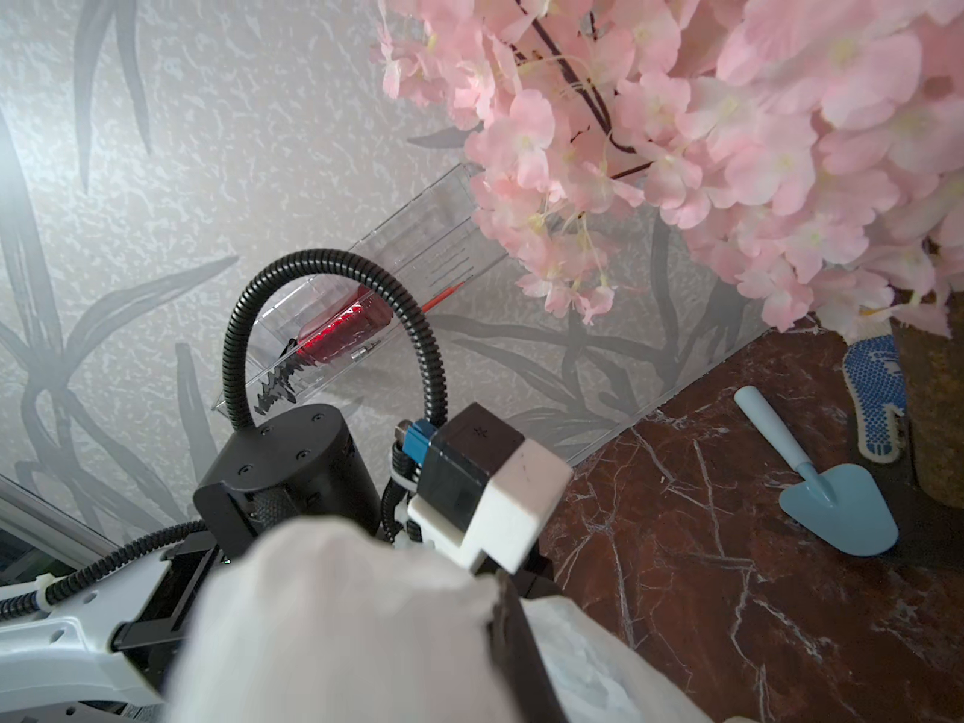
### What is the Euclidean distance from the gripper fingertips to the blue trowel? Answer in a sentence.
The blue trowel lies roughly 42.8 centimeters from the fingertips.

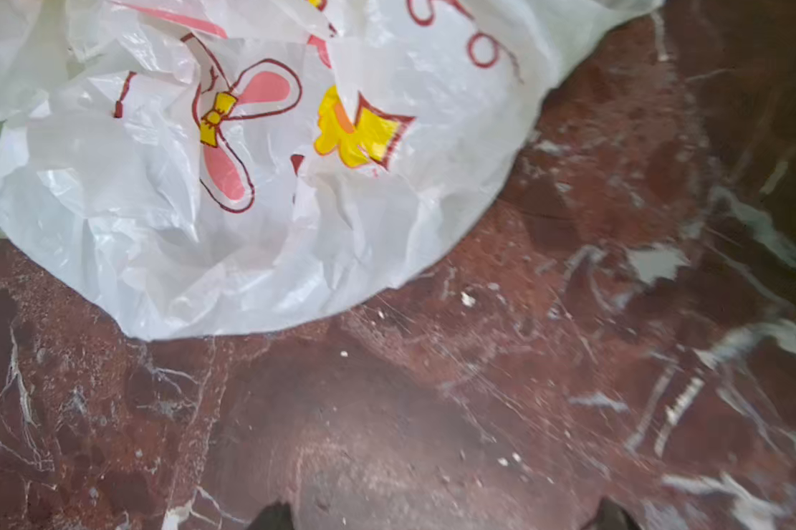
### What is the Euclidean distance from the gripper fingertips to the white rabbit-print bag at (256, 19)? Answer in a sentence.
The white rabbit-print bag lies roughly 17.1 centimeters from the fingertips.

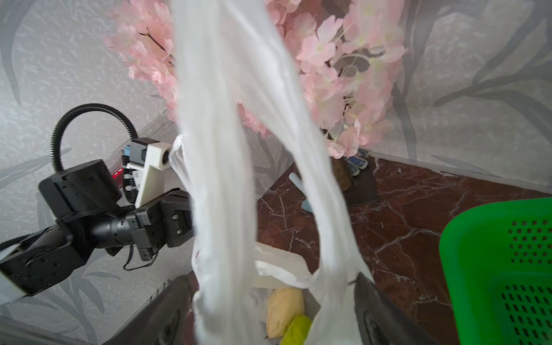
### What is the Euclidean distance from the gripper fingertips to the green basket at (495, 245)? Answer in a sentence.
The green basket lies roughly 31.7 centimeters from the fingertips.

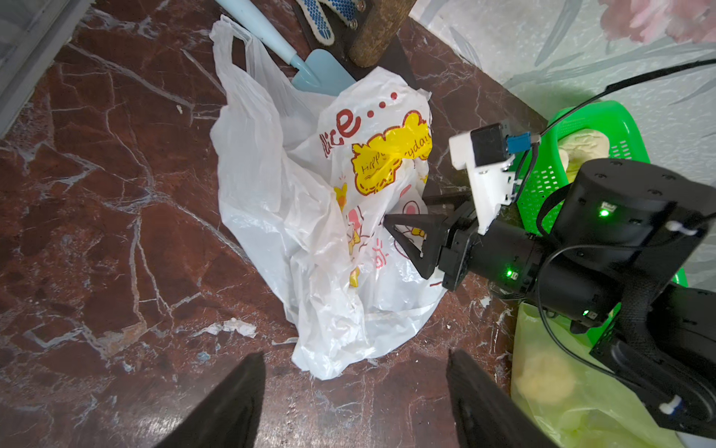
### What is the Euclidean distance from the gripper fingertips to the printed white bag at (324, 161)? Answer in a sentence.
The printed white bag lies roughly 17.9 centimeters from the fingertips.

